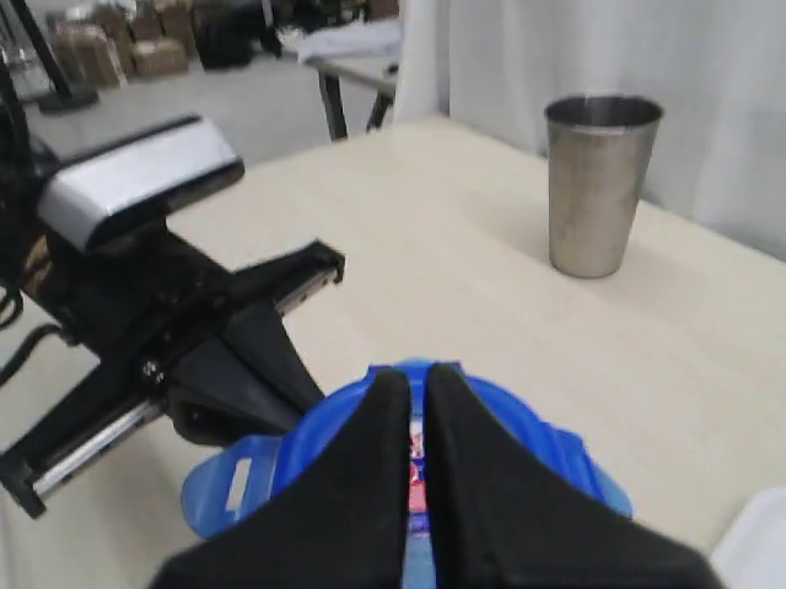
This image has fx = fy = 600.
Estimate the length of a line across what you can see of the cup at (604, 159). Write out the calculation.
Physical span ≈ 15.3 cm
Opposite edges: (604, 96), (604, 275)
Span in the image = 275 - 96 = 179 px
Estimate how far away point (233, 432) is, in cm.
23.3
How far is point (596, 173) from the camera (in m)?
0.474
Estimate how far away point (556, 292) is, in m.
0.531
